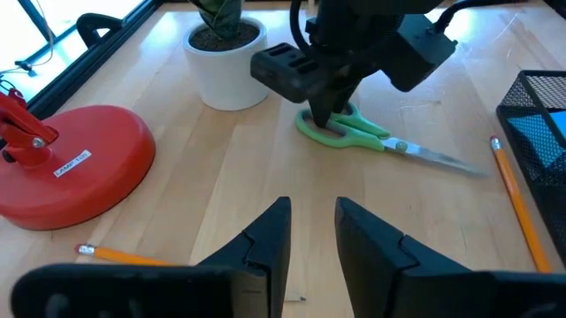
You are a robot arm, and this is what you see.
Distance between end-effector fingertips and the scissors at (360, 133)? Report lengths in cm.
Approximately 20.4 cm.

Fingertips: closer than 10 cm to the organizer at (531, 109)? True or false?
False.

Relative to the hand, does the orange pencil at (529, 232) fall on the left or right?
The answer is right.

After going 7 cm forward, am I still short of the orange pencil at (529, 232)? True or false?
True.

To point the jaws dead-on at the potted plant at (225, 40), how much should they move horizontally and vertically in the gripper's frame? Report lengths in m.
The sideways and vertical offset from the gripper's axis to the potted plant at (225, 40) is 0.079 m left and 0.074 m up.

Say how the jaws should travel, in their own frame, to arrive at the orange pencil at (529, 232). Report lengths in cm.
You'd move 18.5 cm right, 7.6 cm down and 9.8 cm forward.

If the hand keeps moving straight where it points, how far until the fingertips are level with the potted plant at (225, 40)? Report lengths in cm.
25.0 cm or so.

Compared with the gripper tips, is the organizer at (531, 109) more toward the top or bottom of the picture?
The organizer at (531, 109) is nearer the top of the picture than the gripper tips.

